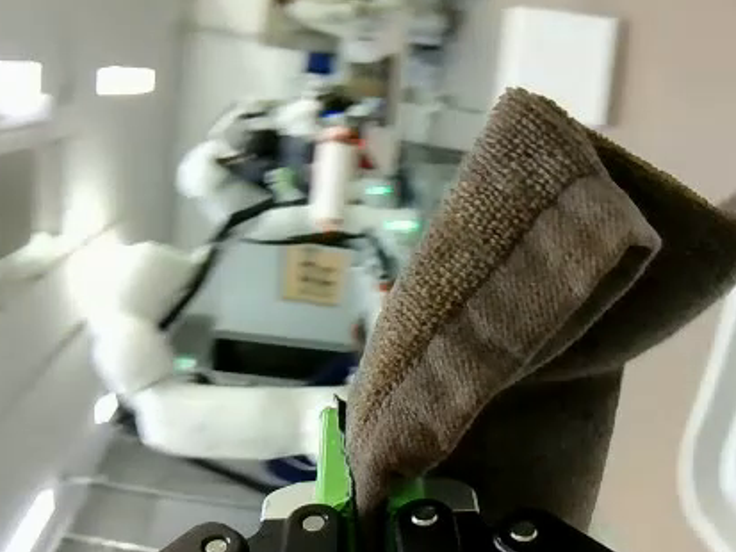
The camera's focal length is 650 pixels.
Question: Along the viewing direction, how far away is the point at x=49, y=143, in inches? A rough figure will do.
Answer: 121

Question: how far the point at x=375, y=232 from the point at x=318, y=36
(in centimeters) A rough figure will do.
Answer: 331

